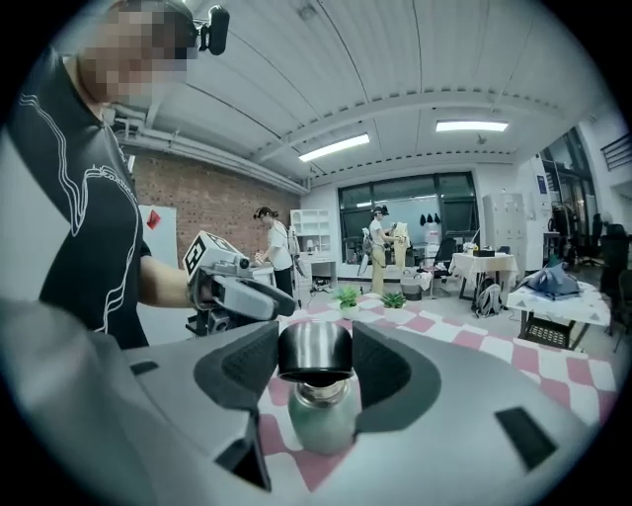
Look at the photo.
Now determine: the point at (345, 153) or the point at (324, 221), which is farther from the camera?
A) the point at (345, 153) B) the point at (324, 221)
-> B
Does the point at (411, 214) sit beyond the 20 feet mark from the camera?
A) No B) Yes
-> A
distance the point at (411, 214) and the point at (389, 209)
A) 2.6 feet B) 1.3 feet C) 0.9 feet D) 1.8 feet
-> D
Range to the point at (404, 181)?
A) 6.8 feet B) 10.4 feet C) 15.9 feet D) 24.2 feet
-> B
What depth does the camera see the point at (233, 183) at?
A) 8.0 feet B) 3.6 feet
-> A
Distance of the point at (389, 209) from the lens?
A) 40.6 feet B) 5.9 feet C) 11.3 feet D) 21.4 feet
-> C
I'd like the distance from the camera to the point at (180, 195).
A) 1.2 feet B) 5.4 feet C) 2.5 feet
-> B
